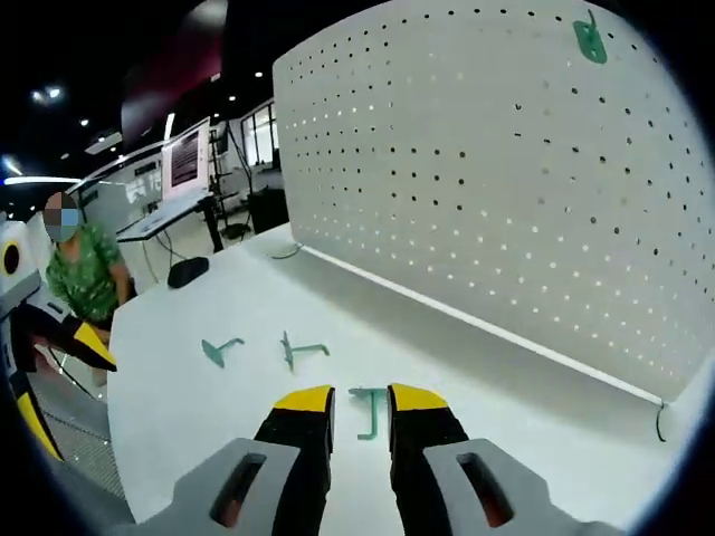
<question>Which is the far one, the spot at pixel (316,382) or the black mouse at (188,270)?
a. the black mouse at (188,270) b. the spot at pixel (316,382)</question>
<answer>a. the black mouse at (188,270)</answer>
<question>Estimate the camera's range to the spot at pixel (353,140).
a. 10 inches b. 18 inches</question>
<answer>a. 10 inches</answer>
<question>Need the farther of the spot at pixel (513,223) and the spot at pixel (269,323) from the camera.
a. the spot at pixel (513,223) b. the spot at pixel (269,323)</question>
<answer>b. the spot at pixel (269,323)</answer>
